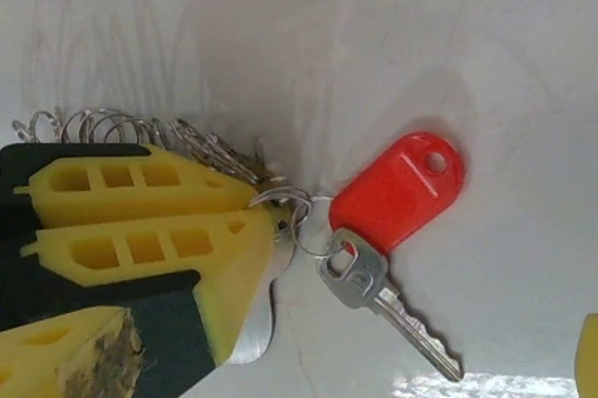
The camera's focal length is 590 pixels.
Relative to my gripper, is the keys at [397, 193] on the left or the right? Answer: Right
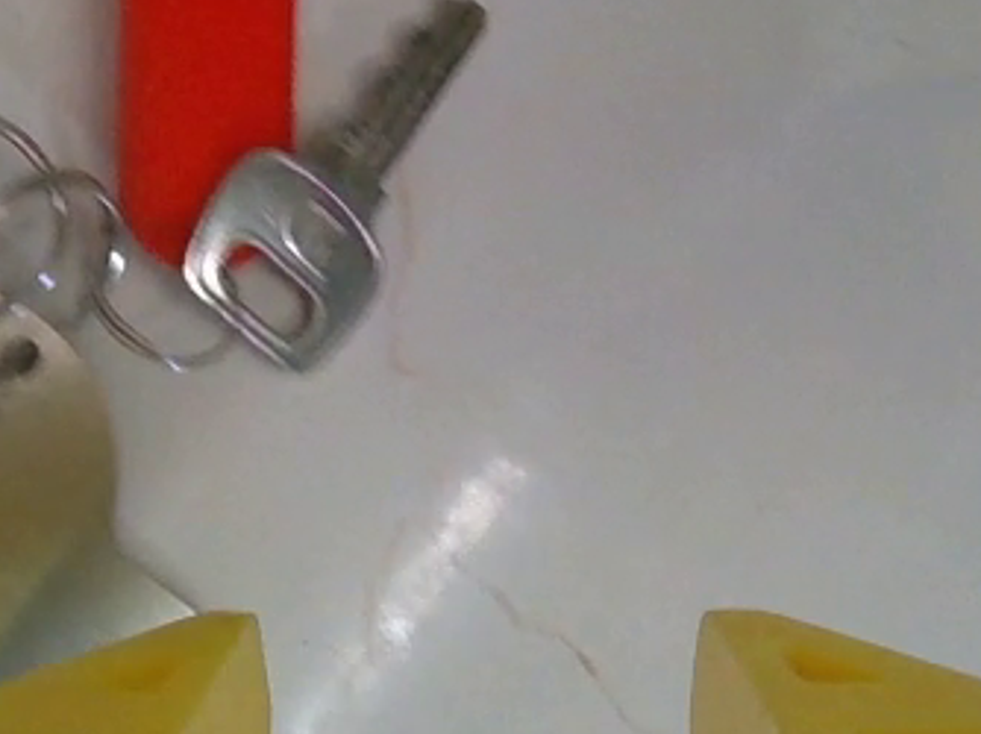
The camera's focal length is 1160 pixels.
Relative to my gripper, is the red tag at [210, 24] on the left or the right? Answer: Left
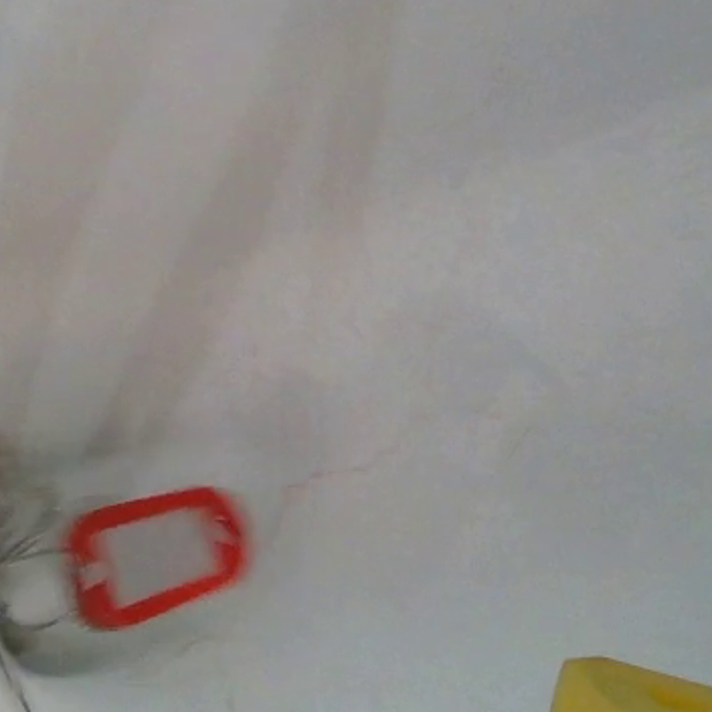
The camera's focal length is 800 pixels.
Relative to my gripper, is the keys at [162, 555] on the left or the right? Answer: Left
